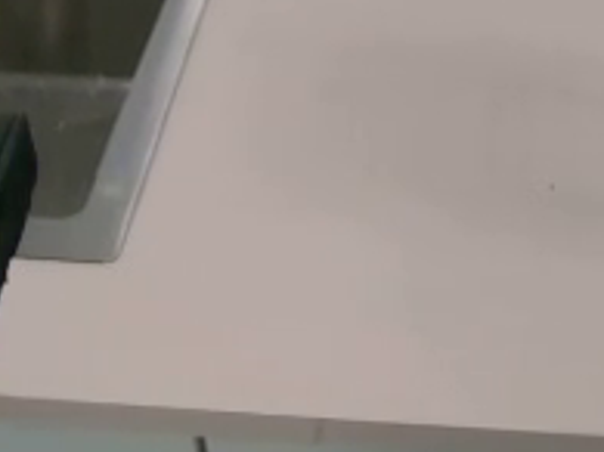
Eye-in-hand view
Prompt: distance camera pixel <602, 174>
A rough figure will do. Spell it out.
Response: Forty-three centimetres

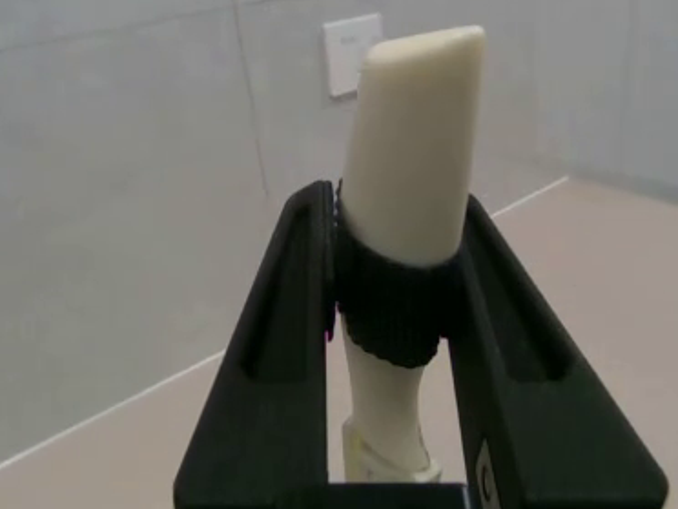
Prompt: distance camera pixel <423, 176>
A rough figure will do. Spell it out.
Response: Nine centimetres

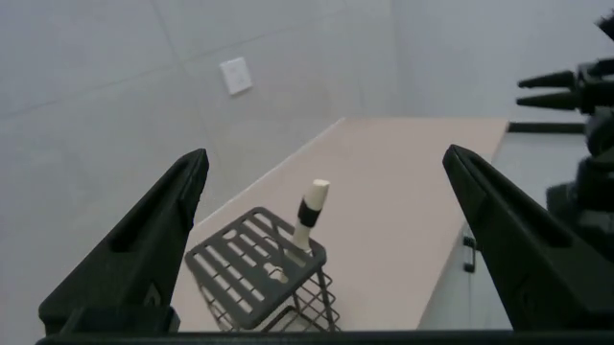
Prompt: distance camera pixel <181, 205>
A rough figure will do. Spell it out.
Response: Ten centimetres

